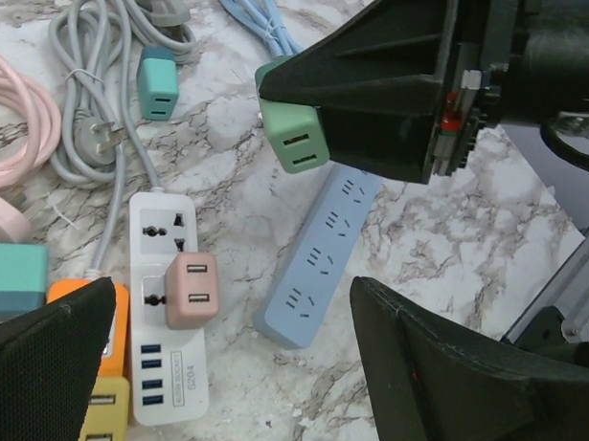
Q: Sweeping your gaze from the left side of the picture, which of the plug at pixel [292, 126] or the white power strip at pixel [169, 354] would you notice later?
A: the plug
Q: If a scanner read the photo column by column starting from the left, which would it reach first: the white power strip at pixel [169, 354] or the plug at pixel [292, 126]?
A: the white power strip
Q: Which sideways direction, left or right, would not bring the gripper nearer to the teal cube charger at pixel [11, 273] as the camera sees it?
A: right
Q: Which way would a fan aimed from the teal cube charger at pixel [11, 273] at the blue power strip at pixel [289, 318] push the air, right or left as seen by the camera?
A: right
